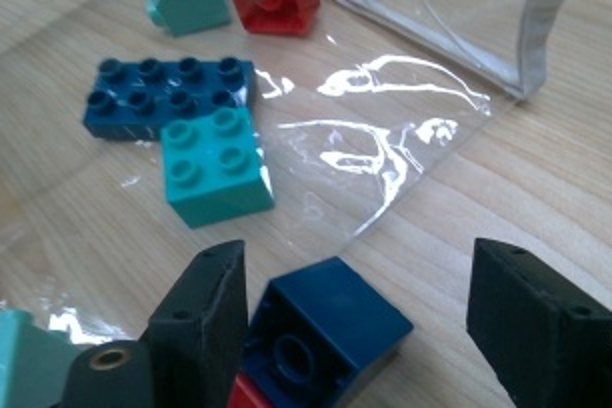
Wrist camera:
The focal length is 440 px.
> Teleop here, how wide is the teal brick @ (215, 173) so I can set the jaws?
0.031 meters
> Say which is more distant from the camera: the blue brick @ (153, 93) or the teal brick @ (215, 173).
The blue brick
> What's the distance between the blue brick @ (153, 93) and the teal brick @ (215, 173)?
0.055 meters
